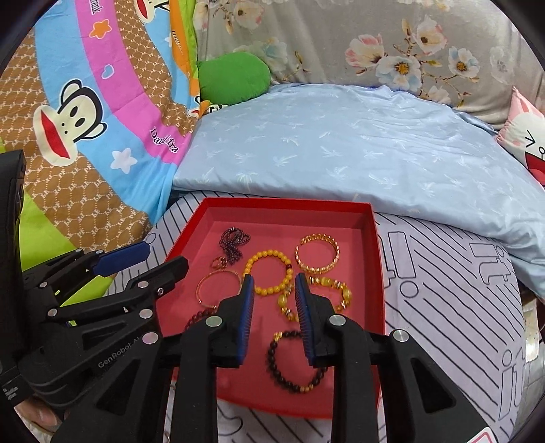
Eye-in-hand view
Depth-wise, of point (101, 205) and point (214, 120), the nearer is point (101, 205).
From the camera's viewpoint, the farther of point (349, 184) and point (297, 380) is point (349, 184).
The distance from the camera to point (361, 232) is 27.5cm.
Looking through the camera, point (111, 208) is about 33.2cm away.
